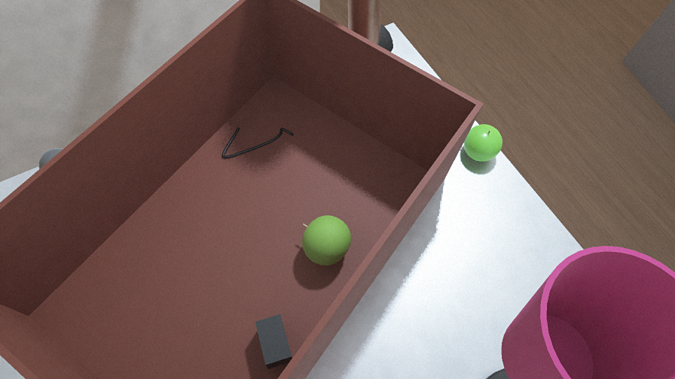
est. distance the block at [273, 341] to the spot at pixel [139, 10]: 83.2 cm
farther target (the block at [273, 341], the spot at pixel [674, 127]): the spot at pixel [674, 127]
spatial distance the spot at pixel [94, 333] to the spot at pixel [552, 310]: 66.1 cm
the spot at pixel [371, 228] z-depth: 81.7 cm
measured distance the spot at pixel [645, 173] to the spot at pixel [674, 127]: 29.1 cm
